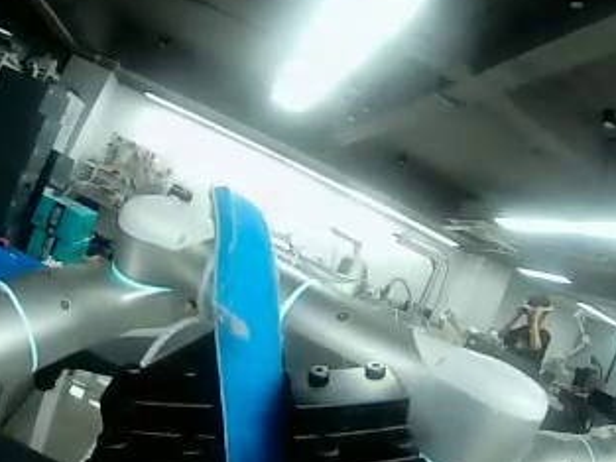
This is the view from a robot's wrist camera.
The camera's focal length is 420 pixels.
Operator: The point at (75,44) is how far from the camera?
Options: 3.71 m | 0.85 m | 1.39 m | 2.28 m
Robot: 3.71 m
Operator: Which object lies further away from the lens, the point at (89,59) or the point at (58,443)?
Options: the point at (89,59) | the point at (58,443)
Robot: the point at (89,59)
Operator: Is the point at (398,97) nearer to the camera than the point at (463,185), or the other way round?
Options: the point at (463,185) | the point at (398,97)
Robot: the point at (398,97)
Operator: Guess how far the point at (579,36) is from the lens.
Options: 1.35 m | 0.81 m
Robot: 1.35 m
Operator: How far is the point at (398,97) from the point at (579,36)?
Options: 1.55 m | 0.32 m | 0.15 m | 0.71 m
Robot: 1.55 m
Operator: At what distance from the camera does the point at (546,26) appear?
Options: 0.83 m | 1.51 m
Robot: 1.51 m
